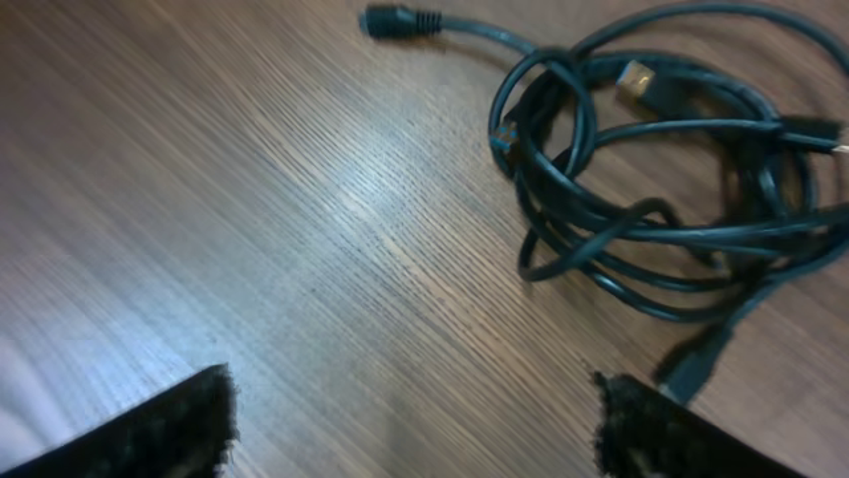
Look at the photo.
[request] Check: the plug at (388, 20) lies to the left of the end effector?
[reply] yes
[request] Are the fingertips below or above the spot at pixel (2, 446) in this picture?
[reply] above
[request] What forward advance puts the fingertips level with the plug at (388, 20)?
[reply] about 17.7 cm
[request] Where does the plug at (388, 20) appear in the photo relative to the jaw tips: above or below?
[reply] above
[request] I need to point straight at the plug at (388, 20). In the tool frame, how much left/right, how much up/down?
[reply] left 1.9 cm / up 7.7 cm
